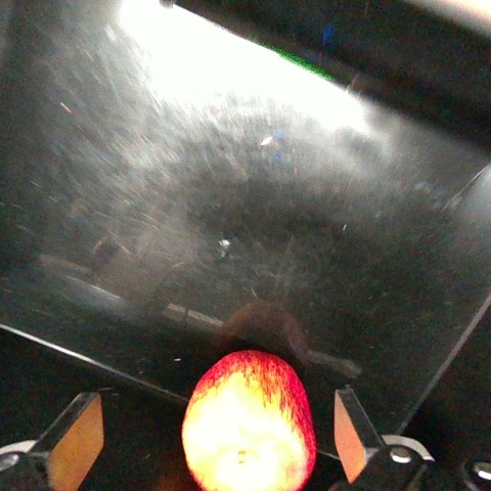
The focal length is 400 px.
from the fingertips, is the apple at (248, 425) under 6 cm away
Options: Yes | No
Yes
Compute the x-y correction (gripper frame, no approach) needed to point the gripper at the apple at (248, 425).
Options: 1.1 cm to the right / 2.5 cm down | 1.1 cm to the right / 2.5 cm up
1.1 cm to the right / 2.5 cm down
